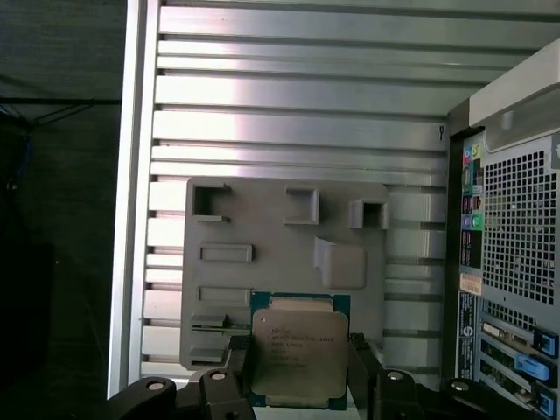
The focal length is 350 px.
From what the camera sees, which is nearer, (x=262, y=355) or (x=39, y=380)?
(x=262, y=355)

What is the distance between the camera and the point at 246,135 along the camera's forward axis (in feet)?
1.27

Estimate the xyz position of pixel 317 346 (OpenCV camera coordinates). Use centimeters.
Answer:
(1.7, 5.8, 15.2)

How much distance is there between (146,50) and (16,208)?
1.16 meters

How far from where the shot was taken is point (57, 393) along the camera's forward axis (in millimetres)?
1226

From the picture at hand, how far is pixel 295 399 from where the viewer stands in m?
0.15

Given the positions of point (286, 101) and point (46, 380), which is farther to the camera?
point (46, 380)

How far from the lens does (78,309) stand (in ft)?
4.01

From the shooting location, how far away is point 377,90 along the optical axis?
38.6 centimetres

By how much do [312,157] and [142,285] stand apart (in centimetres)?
23.6

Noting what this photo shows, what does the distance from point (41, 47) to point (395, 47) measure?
1.40 m

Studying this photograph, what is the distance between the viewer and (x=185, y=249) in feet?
1.24

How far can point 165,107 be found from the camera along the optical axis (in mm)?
390

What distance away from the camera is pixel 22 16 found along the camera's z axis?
1.27 metres

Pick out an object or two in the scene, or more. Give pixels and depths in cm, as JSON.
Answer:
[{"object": "slatted table", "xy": [297, 105], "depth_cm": 38.6}, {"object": "cpu", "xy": [297, 351], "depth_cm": 15.2}, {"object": "grey holder plate", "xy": [263, 227], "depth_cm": 37.7}]

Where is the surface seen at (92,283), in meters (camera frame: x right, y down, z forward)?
(-0.661, 0.247, 1.226)

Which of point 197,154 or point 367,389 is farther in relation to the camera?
point 197,154

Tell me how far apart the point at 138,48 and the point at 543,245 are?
431 mm
